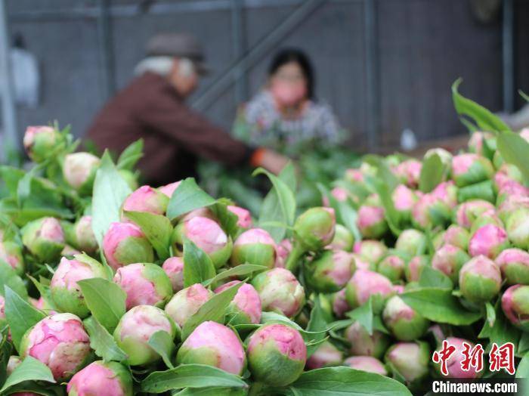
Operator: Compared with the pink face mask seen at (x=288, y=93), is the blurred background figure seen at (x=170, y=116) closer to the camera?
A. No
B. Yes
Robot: B
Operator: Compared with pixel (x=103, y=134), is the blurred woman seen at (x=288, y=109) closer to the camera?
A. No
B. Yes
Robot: A
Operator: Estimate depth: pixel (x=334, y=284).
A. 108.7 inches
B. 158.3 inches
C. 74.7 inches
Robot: C
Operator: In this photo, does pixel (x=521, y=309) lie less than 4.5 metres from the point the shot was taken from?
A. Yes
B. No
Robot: A
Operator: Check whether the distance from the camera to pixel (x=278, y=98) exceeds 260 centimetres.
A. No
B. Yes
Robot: B
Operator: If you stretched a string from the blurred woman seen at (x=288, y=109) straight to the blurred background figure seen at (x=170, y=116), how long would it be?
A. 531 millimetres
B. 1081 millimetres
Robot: B
